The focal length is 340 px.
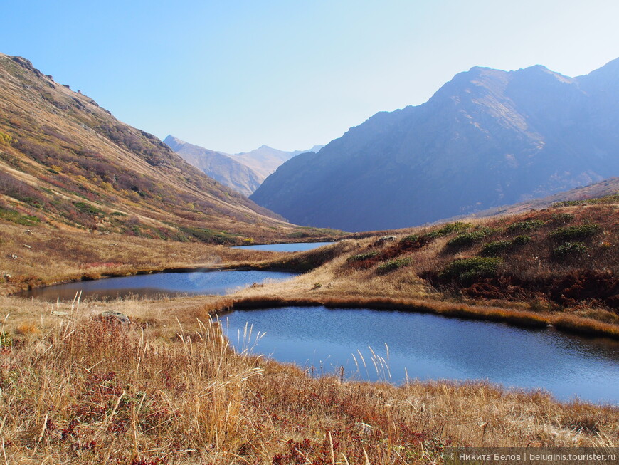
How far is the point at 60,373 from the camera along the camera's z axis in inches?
238

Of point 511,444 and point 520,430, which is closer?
point 511,444

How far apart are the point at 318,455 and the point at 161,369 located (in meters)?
4.14

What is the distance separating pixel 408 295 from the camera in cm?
2628

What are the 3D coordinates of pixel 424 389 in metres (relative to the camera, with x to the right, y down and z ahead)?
(3.71, 5.05, 11.03)

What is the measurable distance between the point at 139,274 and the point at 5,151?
61685 mm

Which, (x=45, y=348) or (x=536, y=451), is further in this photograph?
(x=45, y=348)

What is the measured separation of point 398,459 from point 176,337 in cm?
1441

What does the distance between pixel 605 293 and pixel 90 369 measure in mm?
23706

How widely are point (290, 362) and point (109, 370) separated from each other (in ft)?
32.2

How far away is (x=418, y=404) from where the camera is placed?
893 cm

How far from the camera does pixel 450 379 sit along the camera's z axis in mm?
12500

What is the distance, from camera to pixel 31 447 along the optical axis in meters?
4.05

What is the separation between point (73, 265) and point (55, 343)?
45.3 meters

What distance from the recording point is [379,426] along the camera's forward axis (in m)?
5.81

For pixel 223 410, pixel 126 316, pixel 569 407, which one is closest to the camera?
pixel 223 410

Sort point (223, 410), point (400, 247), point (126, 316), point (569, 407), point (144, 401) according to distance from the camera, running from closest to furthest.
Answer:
1. point (223, 410)
2. point (144, 401)
3. point (569, 407)
4. point (126, 316)
5. point (400, 247)

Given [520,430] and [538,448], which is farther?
[520,430]

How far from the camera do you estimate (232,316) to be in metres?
25.0

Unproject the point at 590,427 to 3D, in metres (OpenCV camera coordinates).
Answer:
(6.52, 4.52, 7.93)

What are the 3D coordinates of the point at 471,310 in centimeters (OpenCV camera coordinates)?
(1004, 481, 2122)

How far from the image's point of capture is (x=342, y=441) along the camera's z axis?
4777 mm

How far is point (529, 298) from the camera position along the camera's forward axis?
21141 millimetres
